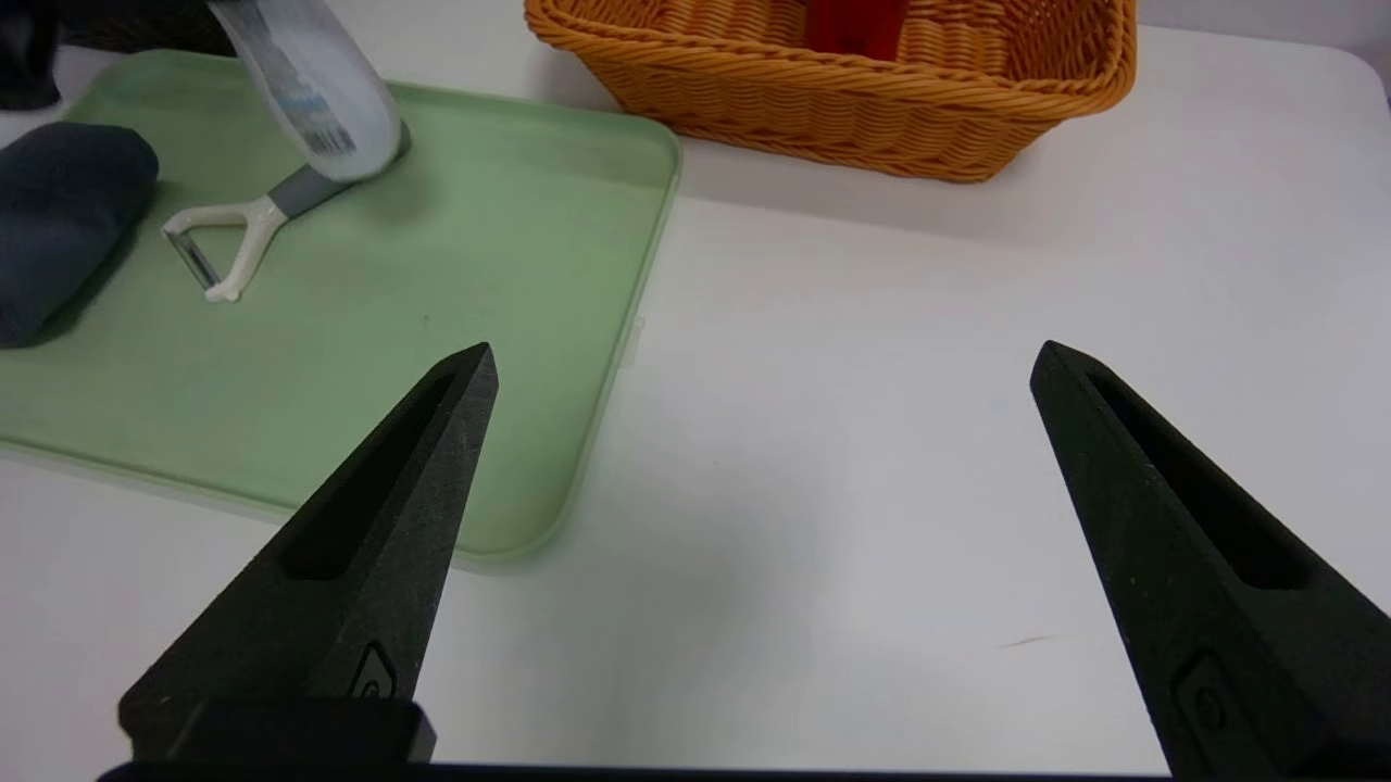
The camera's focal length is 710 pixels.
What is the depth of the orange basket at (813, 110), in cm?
35.2
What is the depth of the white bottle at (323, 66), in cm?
32.1
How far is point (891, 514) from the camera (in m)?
0.313
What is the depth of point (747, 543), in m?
0.309
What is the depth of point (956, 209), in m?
0.395
